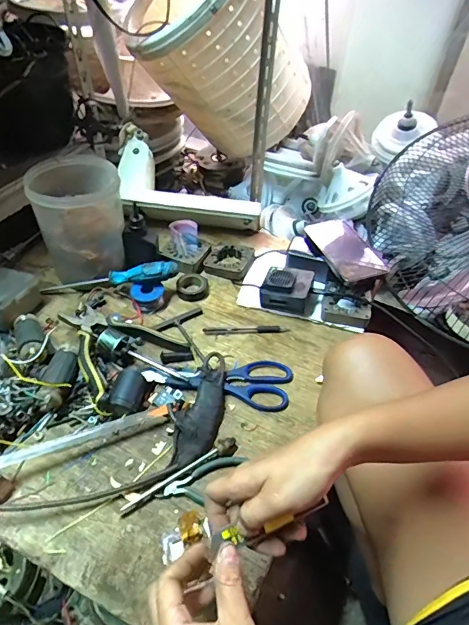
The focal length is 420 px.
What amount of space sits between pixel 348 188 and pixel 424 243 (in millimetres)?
210

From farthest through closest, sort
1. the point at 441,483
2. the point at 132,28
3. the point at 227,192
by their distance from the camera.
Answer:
the point at 227,192
the point at 132,28
the point at 441,483

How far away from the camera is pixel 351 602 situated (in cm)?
67.4

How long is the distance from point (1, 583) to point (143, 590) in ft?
1.088

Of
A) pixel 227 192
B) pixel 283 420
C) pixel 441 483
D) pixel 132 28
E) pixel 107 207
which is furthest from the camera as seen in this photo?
pixel 227 192

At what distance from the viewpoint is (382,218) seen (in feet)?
3.015

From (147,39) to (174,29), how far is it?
6.5cm

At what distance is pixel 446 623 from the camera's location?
40.3 centimetres

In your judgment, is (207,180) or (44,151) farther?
(207,180)

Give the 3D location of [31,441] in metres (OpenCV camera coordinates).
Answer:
(-0.256, 0.163, 0.534)

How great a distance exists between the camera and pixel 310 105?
3.640ft

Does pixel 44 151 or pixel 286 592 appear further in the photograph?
pixel 44 151

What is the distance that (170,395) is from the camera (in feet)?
1.886

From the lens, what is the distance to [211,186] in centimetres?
114.9

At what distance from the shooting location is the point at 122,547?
457 mm

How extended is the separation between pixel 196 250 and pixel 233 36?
1.279ft

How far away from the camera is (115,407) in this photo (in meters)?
0.538

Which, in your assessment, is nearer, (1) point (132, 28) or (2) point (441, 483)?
(2) point (441, 483)

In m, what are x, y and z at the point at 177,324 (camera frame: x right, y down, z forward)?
(-0.091, 0.020, 0.673)

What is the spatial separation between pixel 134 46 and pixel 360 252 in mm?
573

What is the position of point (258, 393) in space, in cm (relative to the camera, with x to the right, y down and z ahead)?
(3.3, 11.3, 59.3)

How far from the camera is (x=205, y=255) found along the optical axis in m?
0.778

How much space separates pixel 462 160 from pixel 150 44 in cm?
66.4
